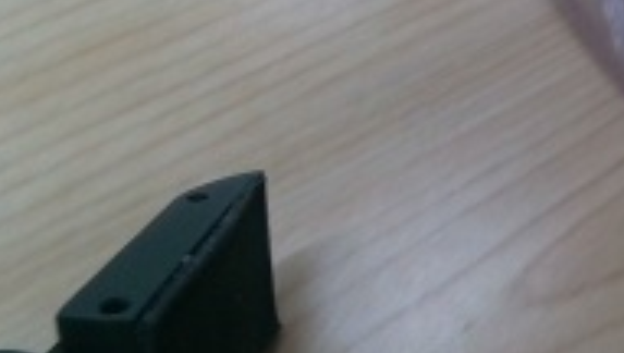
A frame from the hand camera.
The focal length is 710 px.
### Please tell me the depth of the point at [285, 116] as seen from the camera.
roughly 12.5 centimeters

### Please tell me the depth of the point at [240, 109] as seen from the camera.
roughly 12.7 centimeters

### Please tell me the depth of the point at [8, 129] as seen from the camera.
roughly 13.4 centimeters

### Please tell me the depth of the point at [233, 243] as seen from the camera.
roughly 8.2 centimeters

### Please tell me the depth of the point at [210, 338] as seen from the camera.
roughly 7.6 centimeters

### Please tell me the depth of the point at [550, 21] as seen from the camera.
roughly 12.6 centimeters

